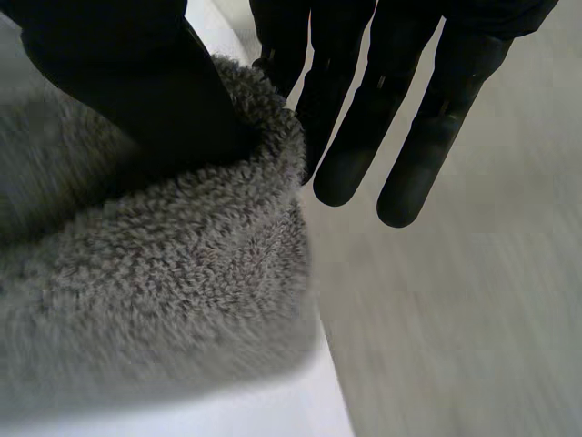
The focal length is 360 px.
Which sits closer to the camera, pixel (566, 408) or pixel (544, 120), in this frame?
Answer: Pixel (566, 408).
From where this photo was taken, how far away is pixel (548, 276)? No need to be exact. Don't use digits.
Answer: Fifty-two centimetres.
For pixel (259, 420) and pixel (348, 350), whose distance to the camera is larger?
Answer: Pixel (348, 350).
